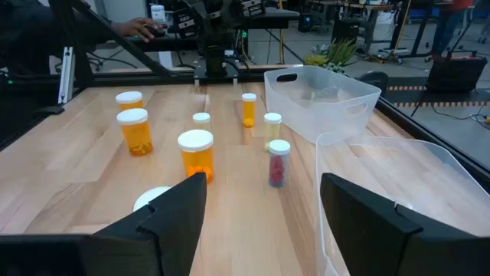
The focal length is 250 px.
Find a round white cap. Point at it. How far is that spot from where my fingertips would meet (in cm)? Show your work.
Where the fingertips would meet: pixel (268, 181), depth ≈ 10.9 cm
Round white cap: pixel (279, 146), depth ≈ 30.9 cm
Forward = object depth − fingertip depth = 30.9 − 10.9 = 20.0 cm
Right of the fingertips ≈ 3.4 cm
Down from the fingertips ≈ -0.9 cm
Total distance = √(forward² + right² + down²) = √(20.0² + 3.4² + (-0.9)²) = 20.3 cm
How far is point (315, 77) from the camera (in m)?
0.555
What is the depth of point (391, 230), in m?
0.063
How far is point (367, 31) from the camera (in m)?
4.363
